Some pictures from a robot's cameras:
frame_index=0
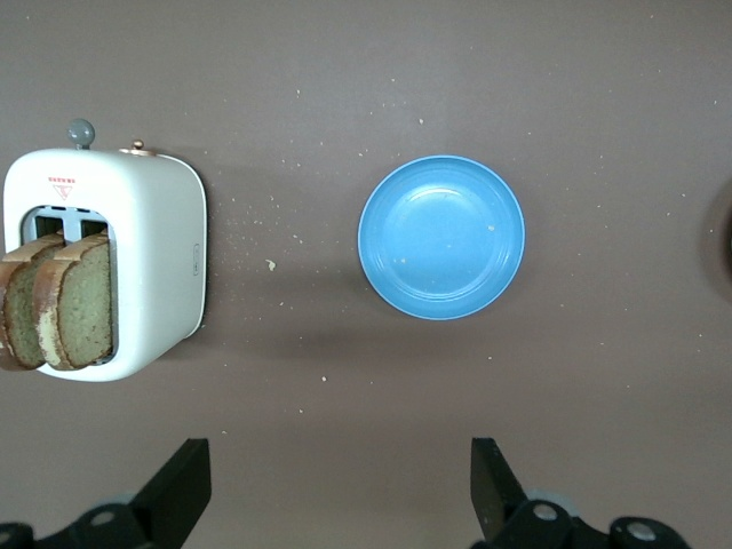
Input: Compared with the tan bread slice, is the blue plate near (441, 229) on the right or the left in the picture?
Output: Right
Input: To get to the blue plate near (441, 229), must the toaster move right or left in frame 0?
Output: Right
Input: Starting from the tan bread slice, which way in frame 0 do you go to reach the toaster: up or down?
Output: Up
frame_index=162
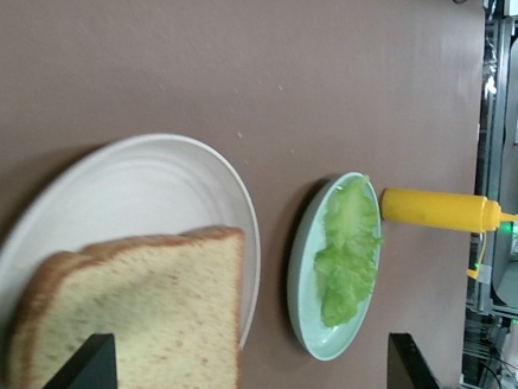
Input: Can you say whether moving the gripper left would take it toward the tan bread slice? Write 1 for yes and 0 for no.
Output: 1
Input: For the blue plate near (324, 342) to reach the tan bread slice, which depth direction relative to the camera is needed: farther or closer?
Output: Closer
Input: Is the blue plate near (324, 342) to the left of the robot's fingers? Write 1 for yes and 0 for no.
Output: 0
